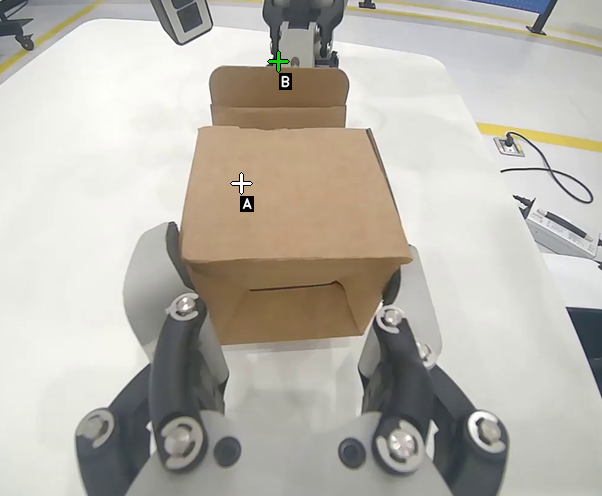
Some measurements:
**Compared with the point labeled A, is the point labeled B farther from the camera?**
yes

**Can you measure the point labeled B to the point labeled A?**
approximately 100 mm

